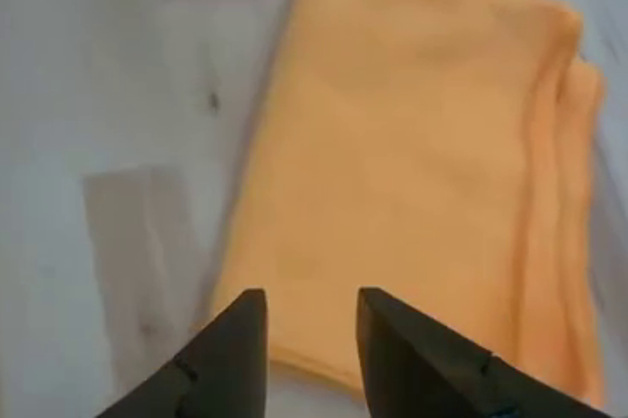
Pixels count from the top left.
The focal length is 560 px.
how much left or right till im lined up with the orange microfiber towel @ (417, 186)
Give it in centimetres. Close to 5.9 cm right.
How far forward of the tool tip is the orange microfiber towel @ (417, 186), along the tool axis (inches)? That'd be 5.2 in.
